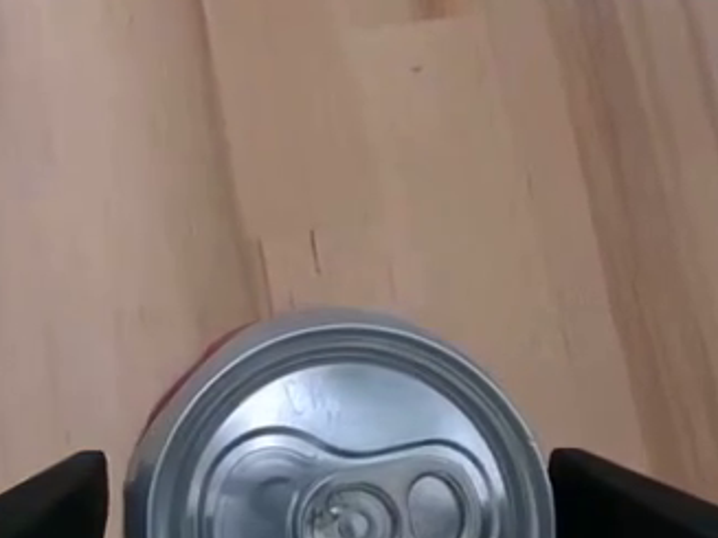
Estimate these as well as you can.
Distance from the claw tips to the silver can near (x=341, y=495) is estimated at 1.5cm.
